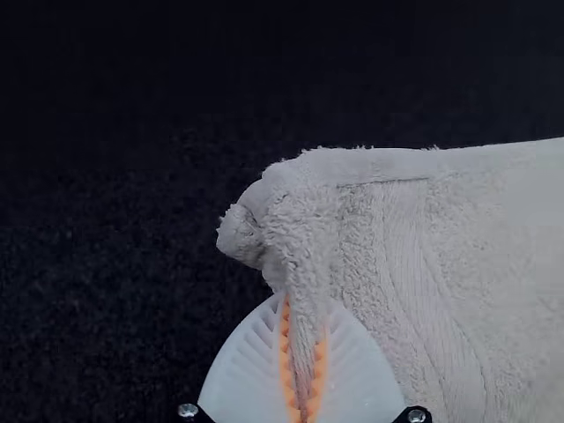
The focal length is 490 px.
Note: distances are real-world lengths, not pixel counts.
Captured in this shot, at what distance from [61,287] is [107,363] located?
33 millimetres

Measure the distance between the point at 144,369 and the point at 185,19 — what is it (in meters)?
0.184

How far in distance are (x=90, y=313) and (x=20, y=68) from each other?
142 millimetres

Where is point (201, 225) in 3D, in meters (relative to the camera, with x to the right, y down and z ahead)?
(-0.039, 0.002, 0.176)

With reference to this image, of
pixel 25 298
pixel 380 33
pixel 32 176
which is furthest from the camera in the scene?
pixel 380 33

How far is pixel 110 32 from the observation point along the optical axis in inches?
8.73

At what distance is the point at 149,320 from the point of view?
15.3 cm

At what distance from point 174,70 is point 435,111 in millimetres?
134

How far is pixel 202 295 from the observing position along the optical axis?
162mm

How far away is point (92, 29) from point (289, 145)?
0.132 metres

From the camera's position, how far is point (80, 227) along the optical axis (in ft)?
0.537

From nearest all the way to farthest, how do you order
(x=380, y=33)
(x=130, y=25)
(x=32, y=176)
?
(x=32, y=176) < (x=130, y=25) < (x=380, y=33)

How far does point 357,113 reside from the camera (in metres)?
0.225

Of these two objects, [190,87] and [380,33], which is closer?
[190,87]

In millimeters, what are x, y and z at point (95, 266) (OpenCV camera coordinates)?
(-76, 16, 158)

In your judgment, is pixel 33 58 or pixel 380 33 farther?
pixel 380 33

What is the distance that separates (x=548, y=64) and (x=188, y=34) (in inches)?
10.15

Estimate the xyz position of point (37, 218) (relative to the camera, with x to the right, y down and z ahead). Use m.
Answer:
(-0.105, -0.001, 0.161)

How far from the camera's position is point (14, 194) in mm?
163

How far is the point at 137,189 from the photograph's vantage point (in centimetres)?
17.8

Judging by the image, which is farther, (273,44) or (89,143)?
(273,44)

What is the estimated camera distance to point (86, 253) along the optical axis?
0.159m

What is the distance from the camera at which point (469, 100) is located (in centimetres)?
25.3
